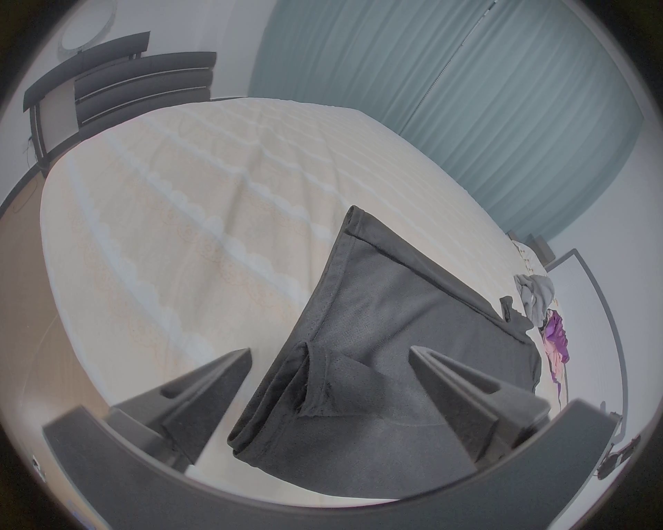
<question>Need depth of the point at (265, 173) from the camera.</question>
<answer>approximately 20.8 centimeters</answer>
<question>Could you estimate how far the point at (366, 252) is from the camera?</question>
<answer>approximately 19.9 centimeters</answer>
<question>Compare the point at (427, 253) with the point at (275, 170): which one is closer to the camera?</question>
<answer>the point at (275, 170)</answer>
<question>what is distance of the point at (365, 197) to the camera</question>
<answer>approximately 27.3 centimeters</answer>
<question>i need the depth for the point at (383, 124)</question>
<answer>approximately 119.2 centimeters</answer>
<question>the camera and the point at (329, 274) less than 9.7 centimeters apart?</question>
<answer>nope</answer>
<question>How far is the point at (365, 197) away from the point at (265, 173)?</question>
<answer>approximately 15.4 centimeters</answer>
